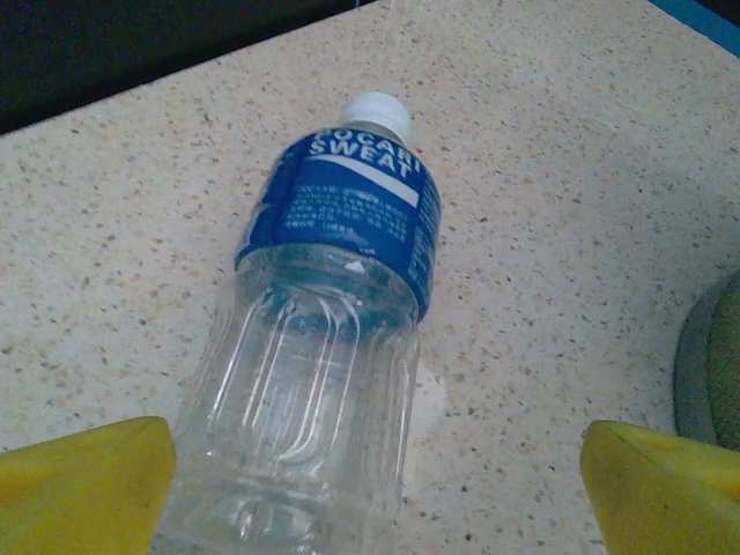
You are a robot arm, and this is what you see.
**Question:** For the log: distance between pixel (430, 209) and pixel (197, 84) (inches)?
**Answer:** 6.2 in or so.

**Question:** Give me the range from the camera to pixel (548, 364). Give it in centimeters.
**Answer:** 18.3 cm from the camera.

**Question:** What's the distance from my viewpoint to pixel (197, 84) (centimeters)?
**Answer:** About 22.8 cm from the camera.

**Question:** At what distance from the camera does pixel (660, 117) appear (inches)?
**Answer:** I'd say 11.2 in.

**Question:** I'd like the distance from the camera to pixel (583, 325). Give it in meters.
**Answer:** Around 0.196 m.

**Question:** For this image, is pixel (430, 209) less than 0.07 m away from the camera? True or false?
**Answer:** False

